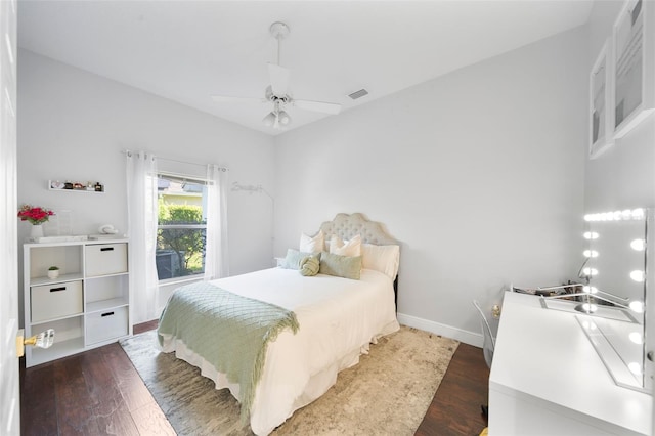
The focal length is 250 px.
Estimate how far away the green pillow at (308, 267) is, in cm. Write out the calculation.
Edge pixels: (310, 255), (310, 276)
Actual size ≈ 25.1 cm
Size in the image = 276 − 255 = 21 px
Depth = focal length × actual size ÷ size in the image = 250 × 25.1 ÷ 21 = 298.8 cm
